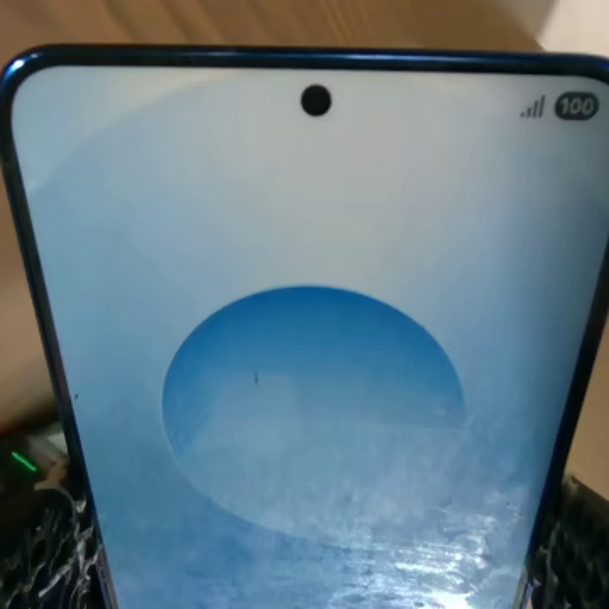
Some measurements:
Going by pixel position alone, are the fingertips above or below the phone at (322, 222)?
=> below
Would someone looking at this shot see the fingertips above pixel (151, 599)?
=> yes
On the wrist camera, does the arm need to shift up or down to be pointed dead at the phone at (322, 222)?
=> up
